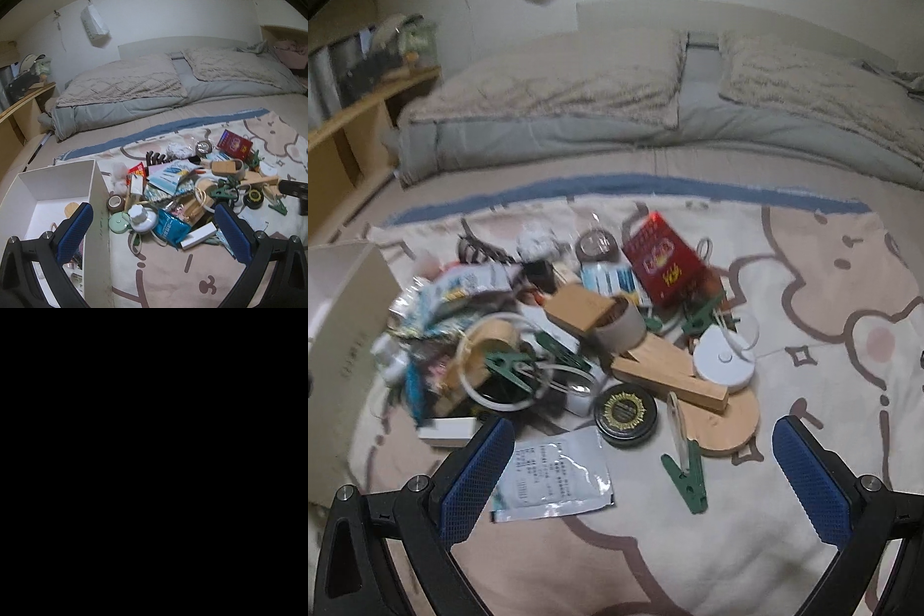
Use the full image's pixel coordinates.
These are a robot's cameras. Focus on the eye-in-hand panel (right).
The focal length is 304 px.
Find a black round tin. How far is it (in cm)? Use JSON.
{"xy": [626, 412], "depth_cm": 20.1}
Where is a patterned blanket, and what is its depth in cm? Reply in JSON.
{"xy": [816, 296], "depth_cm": 25.2}
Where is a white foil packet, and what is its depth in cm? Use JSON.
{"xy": [554, 477], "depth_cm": 18.7}
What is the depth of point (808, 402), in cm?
20.0
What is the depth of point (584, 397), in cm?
20.8
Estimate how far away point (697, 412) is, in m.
0.197
